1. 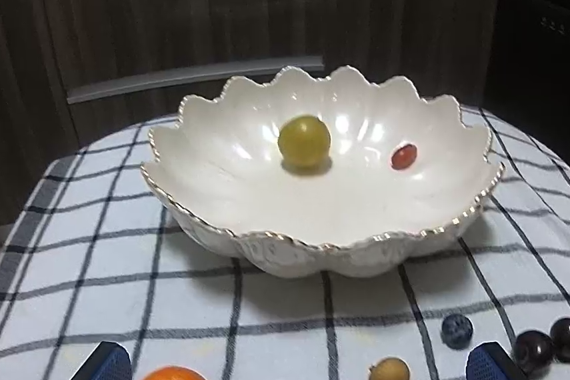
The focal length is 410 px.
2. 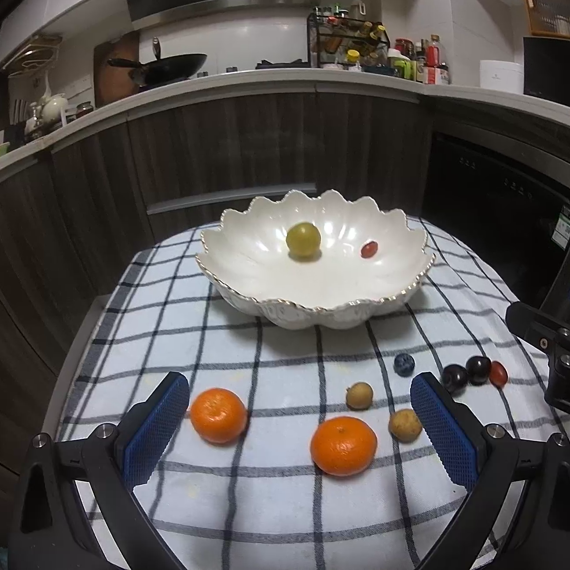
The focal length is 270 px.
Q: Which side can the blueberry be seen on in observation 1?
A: right
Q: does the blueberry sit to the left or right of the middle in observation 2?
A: right
